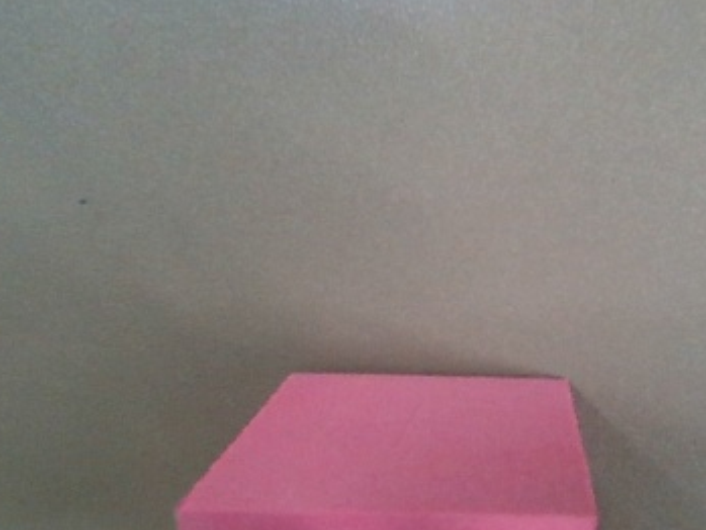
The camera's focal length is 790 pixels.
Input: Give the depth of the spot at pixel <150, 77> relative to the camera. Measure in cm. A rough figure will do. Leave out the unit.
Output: 17
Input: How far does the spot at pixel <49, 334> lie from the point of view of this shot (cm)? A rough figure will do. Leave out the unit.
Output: 18
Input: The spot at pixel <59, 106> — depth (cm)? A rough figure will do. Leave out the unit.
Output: 17
